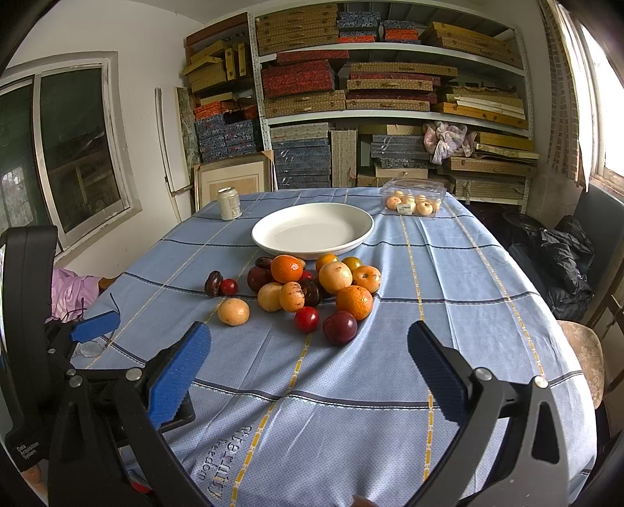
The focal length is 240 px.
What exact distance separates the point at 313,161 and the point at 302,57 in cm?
70.1

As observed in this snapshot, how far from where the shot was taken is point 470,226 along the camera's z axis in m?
0.479

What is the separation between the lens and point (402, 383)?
212 millimetres

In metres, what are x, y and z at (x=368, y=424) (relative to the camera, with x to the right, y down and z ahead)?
(0.056, 0.157, 0.179)

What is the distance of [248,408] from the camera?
201mm

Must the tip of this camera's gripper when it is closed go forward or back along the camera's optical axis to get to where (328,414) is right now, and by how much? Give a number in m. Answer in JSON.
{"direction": "forward", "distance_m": 0.065}

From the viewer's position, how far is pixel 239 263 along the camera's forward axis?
0.458 meters

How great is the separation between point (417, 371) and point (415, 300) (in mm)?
122

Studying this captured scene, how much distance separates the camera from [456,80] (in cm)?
113.3

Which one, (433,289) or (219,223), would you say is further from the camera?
(219,223)

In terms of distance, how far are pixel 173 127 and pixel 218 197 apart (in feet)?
4.181

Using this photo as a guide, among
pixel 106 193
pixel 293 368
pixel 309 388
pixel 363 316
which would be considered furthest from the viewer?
pixel 106 193

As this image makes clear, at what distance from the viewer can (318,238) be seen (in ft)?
1.631

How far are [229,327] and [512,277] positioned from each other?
1.548ft

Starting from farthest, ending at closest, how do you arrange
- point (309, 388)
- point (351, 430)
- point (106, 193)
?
point (106, 193)
point (309, 388)
point (351, 430)

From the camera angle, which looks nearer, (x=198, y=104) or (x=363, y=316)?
(x=363, y=316)

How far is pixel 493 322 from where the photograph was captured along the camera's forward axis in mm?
248

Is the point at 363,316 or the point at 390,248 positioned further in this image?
the point at 390,248

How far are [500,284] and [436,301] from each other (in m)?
0.136

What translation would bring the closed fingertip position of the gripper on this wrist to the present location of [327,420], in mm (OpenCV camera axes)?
(17, 118, 59)

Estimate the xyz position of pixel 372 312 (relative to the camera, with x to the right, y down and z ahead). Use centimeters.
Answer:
(8.5, 7.4, 30.5)

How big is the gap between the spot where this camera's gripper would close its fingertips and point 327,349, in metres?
0.158

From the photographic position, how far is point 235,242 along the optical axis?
540mm

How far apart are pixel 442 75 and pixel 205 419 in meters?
1.857

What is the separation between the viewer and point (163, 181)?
1410mm

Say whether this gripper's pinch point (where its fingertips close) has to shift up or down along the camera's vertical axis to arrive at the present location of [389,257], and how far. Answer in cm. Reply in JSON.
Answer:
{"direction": "up", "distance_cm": 3.6}

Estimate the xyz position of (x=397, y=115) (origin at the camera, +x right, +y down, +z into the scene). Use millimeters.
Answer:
(538, -854, 1194)
